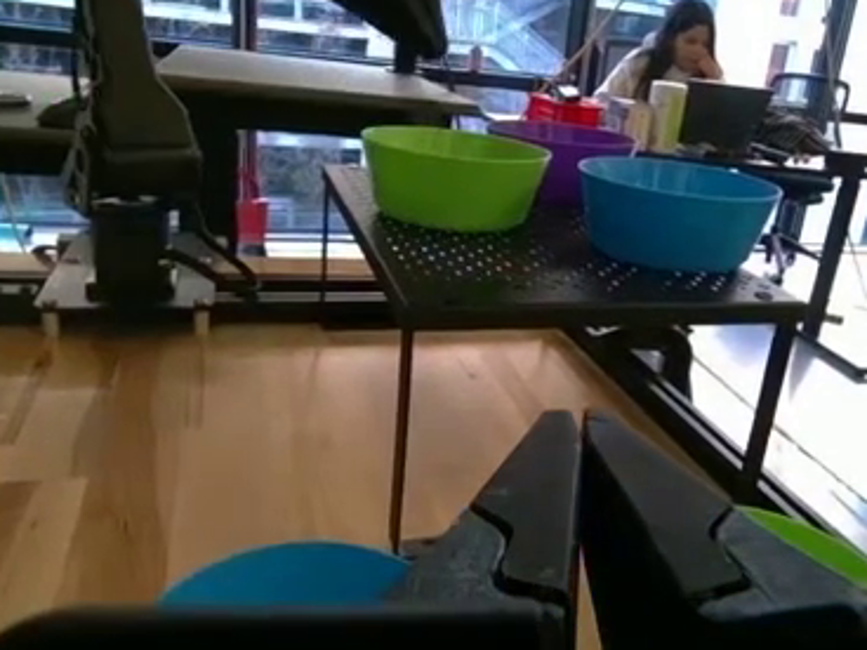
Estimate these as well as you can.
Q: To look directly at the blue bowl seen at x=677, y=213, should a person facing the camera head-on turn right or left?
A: left
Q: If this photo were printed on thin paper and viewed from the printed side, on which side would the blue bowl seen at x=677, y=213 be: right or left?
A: right
